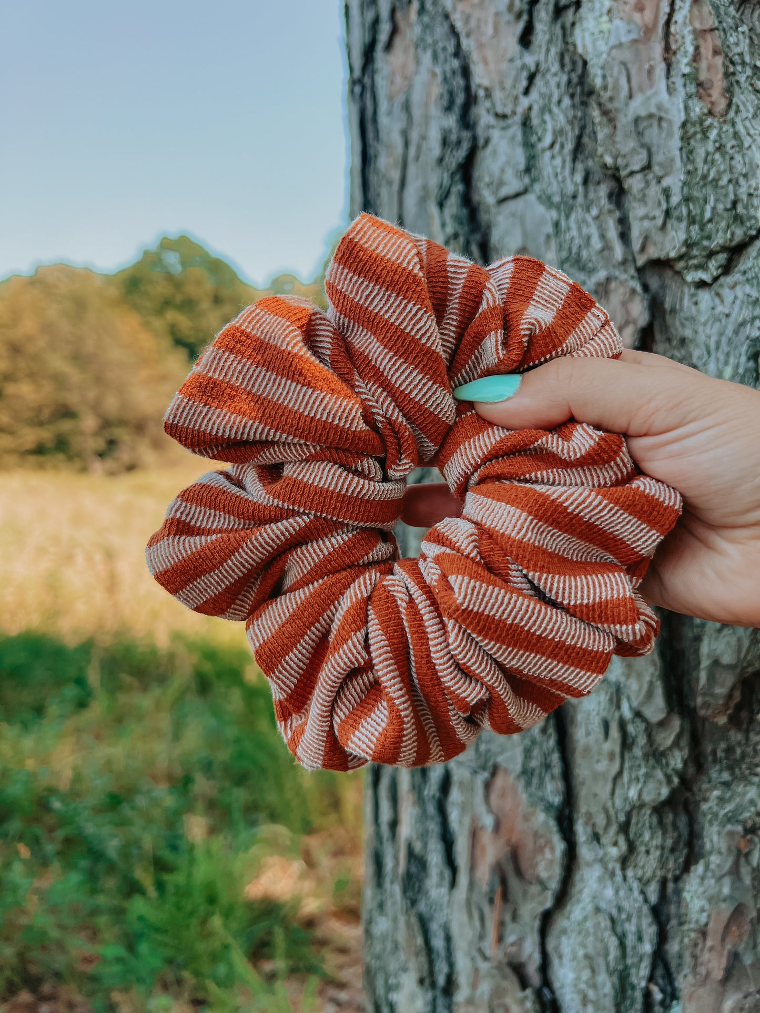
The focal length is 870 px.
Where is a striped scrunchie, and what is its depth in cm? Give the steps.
Pixel: (346, 494)
Opposite edges: (343, 239), (472, 737)
Apparent size = sqrt((472 - 343)**2 + (737 - 239)**2) = 514 px
Actual size ~ 13.3 cm
Depth = focal length * actual size / apparent size = 870 * 13.3 / 514 = 22.5 cm
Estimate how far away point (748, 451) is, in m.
0.245
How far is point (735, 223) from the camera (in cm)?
29.0
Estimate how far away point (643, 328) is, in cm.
30.4
